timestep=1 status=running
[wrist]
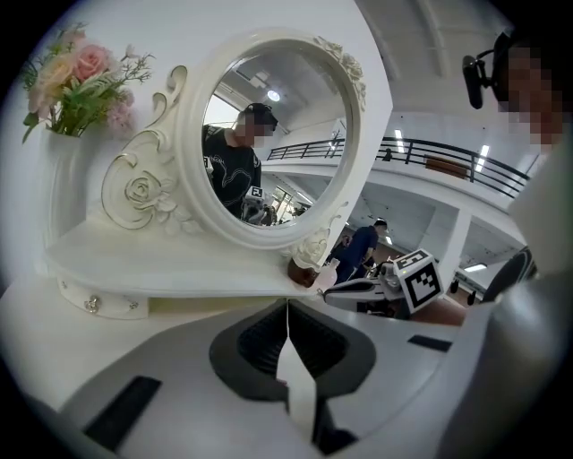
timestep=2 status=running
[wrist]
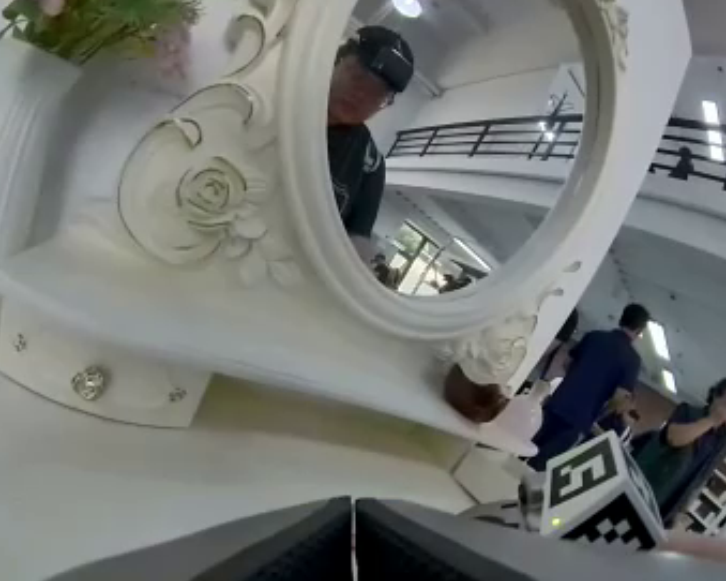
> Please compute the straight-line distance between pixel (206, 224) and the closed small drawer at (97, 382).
Approx. 0.171 metres.
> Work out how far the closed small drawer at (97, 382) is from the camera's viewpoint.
Approx. 0.183 metres.
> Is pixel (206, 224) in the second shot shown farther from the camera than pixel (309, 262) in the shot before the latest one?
No.
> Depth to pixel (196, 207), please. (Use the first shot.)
Approx. 0.229 metres.
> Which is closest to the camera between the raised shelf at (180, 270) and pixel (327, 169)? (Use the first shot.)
The raised shelf at (180, 270).
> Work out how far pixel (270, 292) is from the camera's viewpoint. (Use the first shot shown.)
Approx. 0.285 metres.
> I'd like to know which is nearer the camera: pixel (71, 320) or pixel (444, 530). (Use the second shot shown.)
Pixel (444, 530).
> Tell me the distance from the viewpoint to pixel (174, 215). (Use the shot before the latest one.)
Approx. 0.217 metres.
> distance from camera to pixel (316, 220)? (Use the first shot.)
Approx. 0.440 metres.
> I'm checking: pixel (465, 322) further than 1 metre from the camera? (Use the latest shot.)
No.
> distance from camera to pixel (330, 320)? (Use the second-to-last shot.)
Approx. 0.064 metres.
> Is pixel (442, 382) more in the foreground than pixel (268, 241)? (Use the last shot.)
No.
